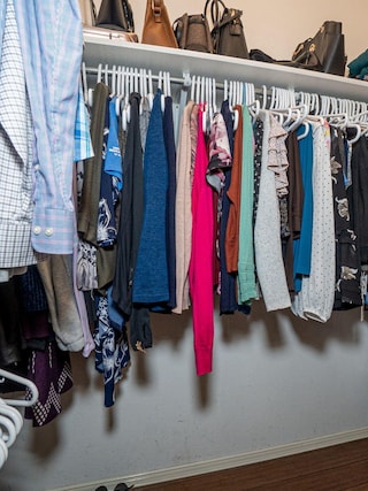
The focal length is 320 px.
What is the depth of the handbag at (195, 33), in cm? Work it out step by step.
Endpoints: (173, 31), (210, 31)
Physical span ≈ 14.4 cm
Span in pixels = 210 - 173 = 37 px
Distance from the camera = focal length * physical span / span in pixels = 320 * 14.4 / 37 = 124.5 cm
